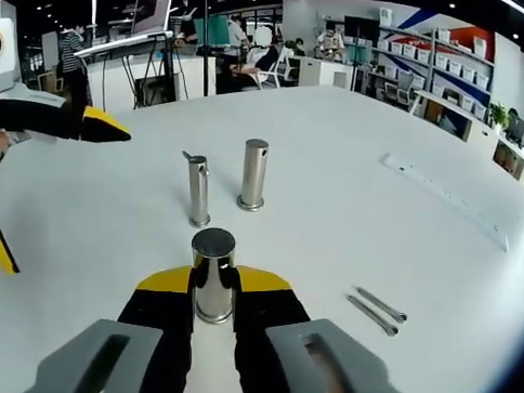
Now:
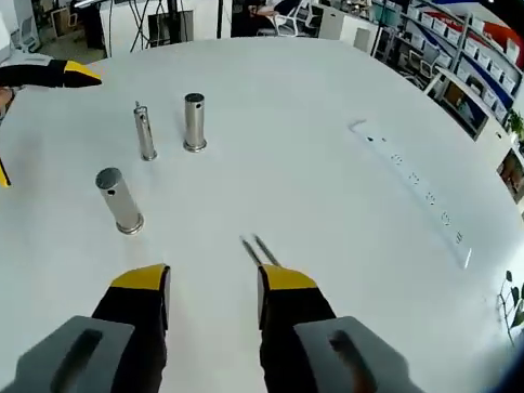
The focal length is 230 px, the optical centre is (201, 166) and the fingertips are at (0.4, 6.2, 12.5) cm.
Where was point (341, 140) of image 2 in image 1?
[380, 175]
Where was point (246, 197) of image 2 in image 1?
[328, 250]
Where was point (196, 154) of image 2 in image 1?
[256, 213]
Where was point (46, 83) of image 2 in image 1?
[56, 132]
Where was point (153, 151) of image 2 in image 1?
[206, 213]
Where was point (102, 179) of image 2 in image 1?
[201, 243]
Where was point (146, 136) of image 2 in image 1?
[202, 193]
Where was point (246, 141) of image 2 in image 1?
[300, 192]
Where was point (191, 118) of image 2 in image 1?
[251, 169]
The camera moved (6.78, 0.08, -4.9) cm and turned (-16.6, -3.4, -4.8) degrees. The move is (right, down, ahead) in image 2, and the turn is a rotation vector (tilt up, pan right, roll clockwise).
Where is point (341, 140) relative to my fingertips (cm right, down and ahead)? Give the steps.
Same point in image 1: (380, 175)
Lens distortion: too large to triangulate
Estimated depth ≈ 28.1 cm
Right of the camera ≈ 19.9 cm
Down from the camera ≈ -3.7 cm
Offset = (right, down, depth) - fingertips = (19.9, -3.7, 28.1) - (0.4, 6.2, 12.5) = (19.5, -9.9, 15.6) cm
Between the fingers? no
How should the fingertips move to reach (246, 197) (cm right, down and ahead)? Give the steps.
Same point in image 1: (328, 250)
Lens distortion: too large to triangulate
Estimated depth ≈ 21.8 cm
Right of the camera = (x - centre x) * depth / focal length = (246 - 201) * 21.8 / 230 = 4.3 cm
Down from the camera = (y - centre y) * depth / focal length = (197 - 166) * 21.8 / 230 = 2.9 cm
Offset = (right, down, depth) - fingertips = (4.3, 2.9, 21.8) - (0.4, 6.2, 12.5) = (3.9, -3.3, 9.3) cm
Between the fingers? no
